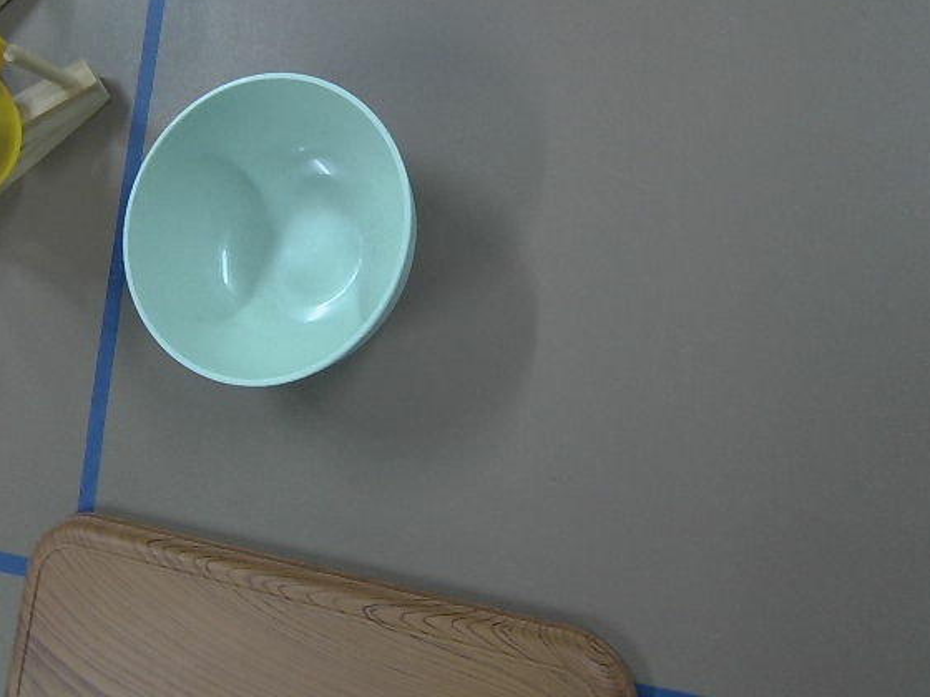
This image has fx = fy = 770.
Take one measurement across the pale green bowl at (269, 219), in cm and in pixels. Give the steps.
Real size ~ 13.3 cm
Opposite edges: (133, 297), (402, 162)
Size in pixels = sqrt((402 - 133)**2 + (297 - 162)**2) = 301 px
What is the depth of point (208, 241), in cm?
37.2
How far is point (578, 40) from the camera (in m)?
0.357
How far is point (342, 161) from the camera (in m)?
0.363
